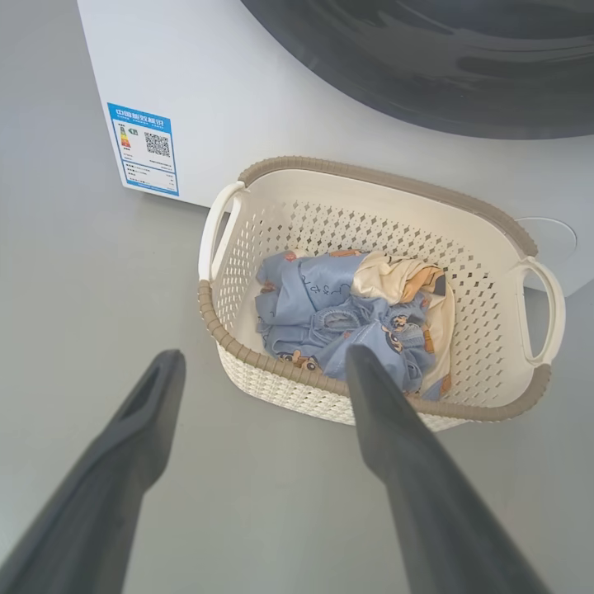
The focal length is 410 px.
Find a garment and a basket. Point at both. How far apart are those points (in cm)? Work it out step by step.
Garment: at (318, 318), depth ≈ 39.2 cm
Basket: at (314, 205), depth ≈ 42.4 cm
Gap in the image plane ≈ 11.6 cm
Depth gap = 42.4 − 39.2 = 3.2 cm
Total distance = √(gap in the image plane² + depth gap²) = √(11.6² + 3.2²) = 12.0 cm
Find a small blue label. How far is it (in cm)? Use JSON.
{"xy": [142, 129], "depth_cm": 41.3}
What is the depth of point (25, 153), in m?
0.534
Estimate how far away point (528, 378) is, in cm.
31.2
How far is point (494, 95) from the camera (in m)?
0.273
